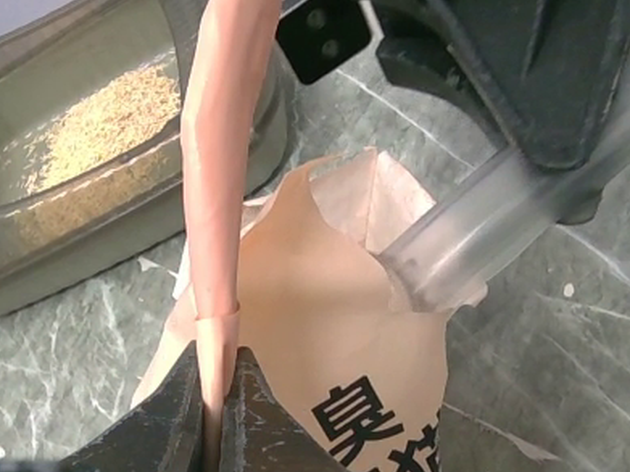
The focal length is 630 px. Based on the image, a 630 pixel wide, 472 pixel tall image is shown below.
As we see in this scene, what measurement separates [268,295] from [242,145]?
57 mm

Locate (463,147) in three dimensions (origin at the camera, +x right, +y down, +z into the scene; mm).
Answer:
(95, -56, 424)

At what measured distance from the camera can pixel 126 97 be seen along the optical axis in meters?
0.59

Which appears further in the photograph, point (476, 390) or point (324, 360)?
point (476, 390)

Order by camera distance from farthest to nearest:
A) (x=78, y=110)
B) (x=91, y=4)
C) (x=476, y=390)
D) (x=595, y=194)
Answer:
(x=78, y=110) > (x=91, y=4) > (x=476, y=390) > (x=595, y=194)

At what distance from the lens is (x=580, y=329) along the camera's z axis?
13.13 inches

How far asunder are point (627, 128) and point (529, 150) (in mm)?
29

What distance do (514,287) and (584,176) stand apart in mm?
178

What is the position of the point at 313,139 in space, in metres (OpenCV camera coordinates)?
(-0.002, -0.071, 0.480)

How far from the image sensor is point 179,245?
475mm

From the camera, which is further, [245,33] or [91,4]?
[91,4]

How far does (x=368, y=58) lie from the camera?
1.652ft

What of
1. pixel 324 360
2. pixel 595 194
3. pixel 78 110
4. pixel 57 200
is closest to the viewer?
pixel 324 360

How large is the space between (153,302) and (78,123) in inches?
9.57

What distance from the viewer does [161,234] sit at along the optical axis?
46.6 cm

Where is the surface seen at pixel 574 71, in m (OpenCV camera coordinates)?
(0.073, -0.046, 0.190)

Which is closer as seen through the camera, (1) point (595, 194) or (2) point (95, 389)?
(1) point (595, 194)

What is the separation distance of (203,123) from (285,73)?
0.43 metres

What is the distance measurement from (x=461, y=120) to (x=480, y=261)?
0.854 ft

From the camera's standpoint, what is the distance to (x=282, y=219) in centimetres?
17.1

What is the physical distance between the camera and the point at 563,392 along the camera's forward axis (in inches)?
12.59

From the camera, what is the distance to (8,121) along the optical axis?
62.2 cm

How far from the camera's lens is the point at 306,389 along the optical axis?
0.17 meters
